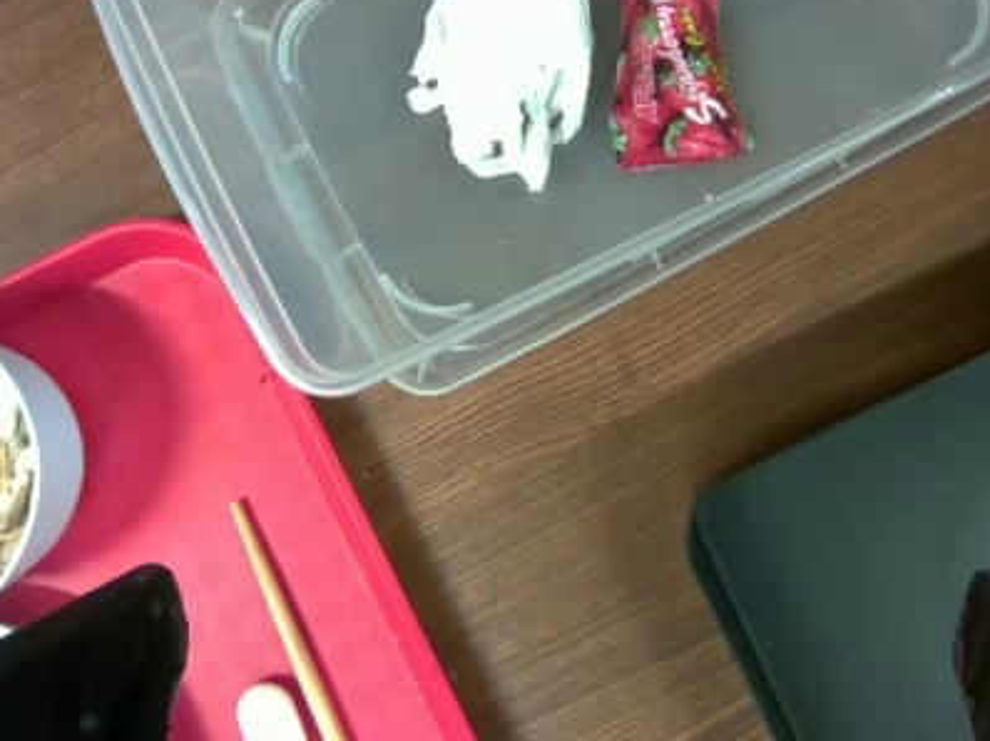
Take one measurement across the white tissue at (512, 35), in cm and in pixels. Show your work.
True size ≈ 6.3 cm
Endpoints: (429, 12), (589, 58)
Size in the image = √((589 − 429)² + (58 − 12)²) = 166 px
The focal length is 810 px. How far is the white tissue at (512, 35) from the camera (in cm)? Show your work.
Depth = focal length × true size ÷ size in the image = 810 × 6.3 ÷ 166 = 30.7 cm
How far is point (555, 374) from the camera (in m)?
0.32
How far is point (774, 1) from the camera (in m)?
0.33
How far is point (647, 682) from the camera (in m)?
0.32
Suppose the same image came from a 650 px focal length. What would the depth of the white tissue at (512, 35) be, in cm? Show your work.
Depth = focal length × true size ÷ size in the image = 650 × 6.3 ÷ 166 = 24.7 cm
